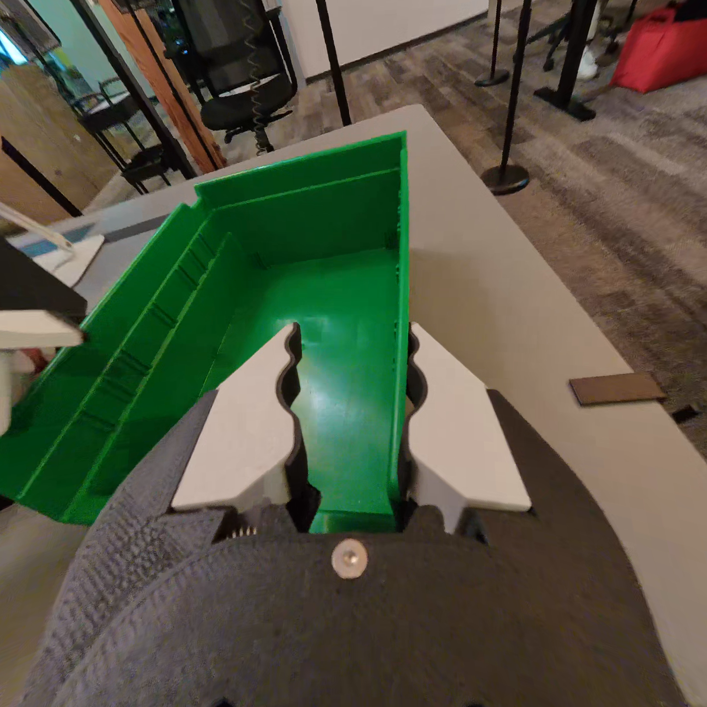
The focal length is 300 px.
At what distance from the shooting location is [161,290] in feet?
0.800

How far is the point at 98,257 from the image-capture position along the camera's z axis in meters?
0.514

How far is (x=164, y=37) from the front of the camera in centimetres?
216.7

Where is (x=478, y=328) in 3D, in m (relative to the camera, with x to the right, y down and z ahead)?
(0.100, -0.020, 0.238)

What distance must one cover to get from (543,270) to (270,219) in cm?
26.5

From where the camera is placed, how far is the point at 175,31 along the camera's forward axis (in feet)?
7.445

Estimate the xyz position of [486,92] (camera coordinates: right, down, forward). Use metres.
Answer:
(0.985, -1.922, 2.188)

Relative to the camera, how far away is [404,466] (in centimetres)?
7.5

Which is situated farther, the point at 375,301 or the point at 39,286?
the point at 39,286

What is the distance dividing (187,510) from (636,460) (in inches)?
8.56

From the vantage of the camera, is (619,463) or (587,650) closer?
(587,650)

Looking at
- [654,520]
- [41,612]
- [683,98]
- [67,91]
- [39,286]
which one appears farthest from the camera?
[67,91]

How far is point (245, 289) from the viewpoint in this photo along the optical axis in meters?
0.342

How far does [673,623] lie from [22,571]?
39.2cm

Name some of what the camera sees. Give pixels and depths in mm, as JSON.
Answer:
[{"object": "flat dark slab", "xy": [616, 388], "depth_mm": 185}, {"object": "grey table", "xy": [497, 306], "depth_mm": 246}, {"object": "stepped side rails", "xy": [160, 325], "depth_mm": 241}]

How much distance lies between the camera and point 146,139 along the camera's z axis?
12.021 feet

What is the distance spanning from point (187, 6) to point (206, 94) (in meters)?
1.141

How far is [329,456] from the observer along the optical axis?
0.666 feet
